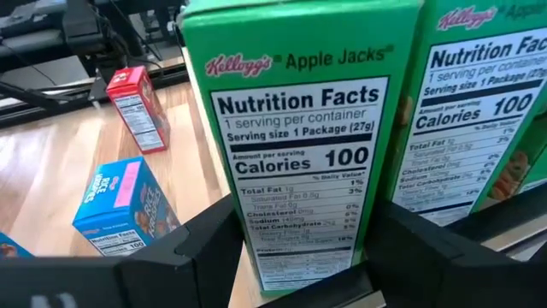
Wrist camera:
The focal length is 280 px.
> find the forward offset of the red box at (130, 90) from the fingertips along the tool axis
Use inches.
I'd say 12.0 inches.
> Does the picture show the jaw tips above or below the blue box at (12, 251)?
In the picture, the jaw tips are above the blue box at (12, 251).
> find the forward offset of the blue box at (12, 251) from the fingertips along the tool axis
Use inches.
I'd say 5.4 inches.
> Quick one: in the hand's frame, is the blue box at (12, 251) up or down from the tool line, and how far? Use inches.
It's 5.5 inches down.
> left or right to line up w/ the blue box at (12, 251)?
Left, I think.
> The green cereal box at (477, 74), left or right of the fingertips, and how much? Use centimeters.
Probably 3.8 centimeters to the right.
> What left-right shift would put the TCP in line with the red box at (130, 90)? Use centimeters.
Probably 22.1 centimeters to the left.
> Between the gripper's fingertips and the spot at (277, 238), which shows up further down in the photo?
The spot at (277, 238) is further down in the photo.
